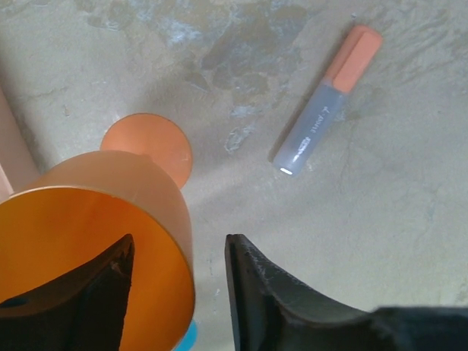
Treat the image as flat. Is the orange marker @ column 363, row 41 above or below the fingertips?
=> Above
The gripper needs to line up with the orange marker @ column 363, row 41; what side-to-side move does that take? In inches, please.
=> Right 4.6 in
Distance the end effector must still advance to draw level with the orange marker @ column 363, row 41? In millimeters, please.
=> 141 mm
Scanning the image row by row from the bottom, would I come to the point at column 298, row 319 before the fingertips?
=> Yes
